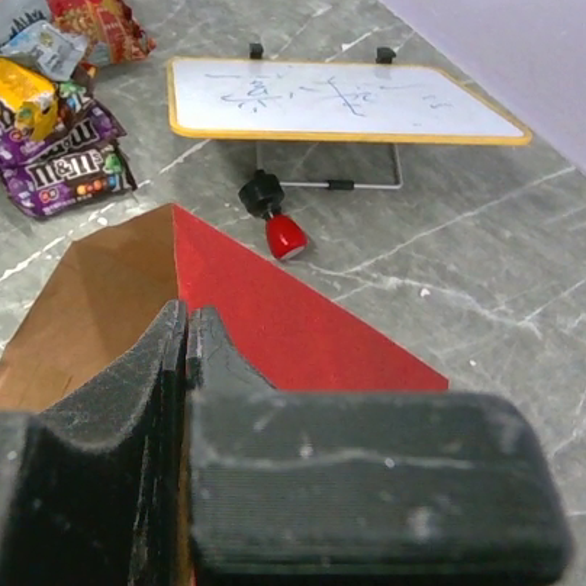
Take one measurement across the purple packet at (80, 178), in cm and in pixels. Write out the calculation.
Real size ≈ 11.3 cm
Opposite edges: (7, 194), (128, 169)
Apparent size = √((128 - 7)² + (194 - 169)²) = 124 px
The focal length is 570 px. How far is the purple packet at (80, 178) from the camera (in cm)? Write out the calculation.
Distance = focal length × real size / apparent size = 570 × 11.3 / 124 = 51.9 cm
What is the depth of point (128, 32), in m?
0.60
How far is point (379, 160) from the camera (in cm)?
60.6
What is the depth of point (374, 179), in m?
0.59
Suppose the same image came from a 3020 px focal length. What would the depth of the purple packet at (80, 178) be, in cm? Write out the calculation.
Distance = focal length × real size / apparent size = 3020 × 11.3 / 124 = 275.2 cm
